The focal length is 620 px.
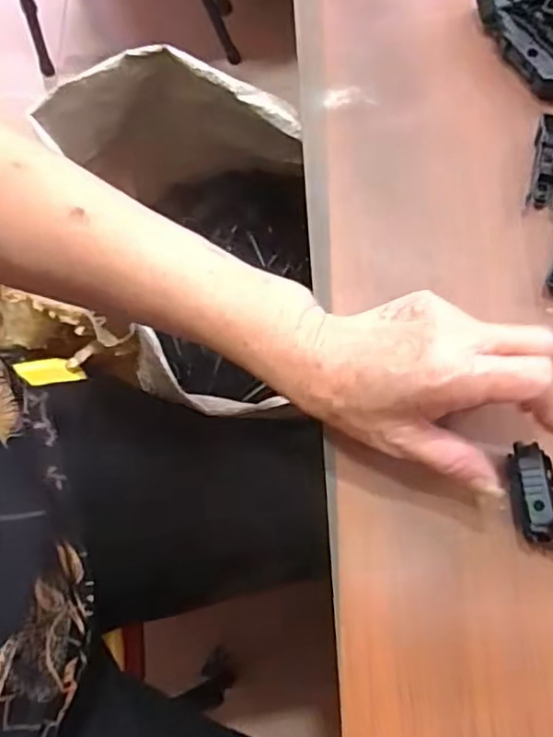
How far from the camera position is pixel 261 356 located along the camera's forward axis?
0.977 ft

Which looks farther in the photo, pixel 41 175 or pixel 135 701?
pixel 135 701

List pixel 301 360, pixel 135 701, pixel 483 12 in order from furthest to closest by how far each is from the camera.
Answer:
pixel 135 701
pixel 483 12
pixel 301 360

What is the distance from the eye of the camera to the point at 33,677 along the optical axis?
353mm

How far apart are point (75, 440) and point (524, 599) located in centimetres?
30.2

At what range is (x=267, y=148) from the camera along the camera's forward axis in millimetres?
645

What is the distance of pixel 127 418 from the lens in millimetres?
454

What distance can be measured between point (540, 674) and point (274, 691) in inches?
24.51

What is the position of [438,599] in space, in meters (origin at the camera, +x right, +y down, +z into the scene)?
(0.085, 0.121, 0.315)

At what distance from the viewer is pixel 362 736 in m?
0.295

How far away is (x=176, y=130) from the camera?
63.1 centimetres

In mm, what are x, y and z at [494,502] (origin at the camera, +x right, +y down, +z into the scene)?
(118, 73, 323)

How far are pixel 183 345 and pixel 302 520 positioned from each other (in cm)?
26.7

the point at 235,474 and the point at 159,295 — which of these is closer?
the point at 159,295

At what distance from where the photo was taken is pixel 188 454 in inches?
17.59

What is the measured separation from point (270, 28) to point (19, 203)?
97.9 cm

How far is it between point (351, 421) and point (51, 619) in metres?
0.212

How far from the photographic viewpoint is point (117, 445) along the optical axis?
441 mm

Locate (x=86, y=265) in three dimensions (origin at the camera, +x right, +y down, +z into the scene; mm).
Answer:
(-91, -50, 308)

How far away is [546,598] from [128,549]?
27.2 centimetres

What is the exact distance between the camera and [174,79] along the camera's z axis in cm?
54.4

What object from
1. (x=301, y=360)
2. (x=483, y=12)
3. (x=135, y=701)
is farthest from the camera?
(x=135, y=701)

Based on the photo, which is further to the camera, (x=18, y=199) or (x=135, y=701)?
(x=135, y=701)
